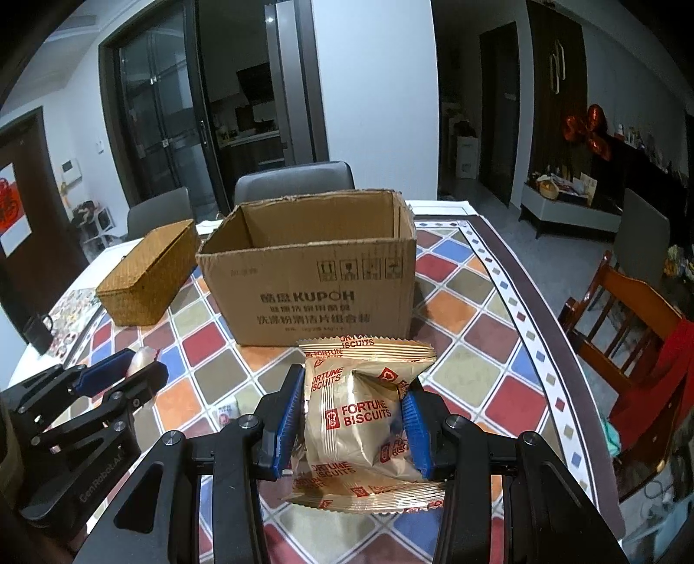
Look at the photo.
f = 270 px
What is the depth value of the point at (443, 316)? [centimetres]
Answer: 36.5cm.
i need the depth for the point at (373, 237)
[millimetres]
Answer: 388mm.
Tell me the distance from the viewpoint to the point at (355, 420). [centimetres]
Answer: 8.2cm.
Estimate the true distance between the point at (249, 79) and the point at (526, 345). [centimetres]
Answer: 394.3cm.
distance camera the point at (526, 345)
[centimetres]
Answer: 30.6cm.
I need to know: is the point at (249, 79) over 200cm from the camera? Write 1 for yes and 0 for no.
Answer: 1
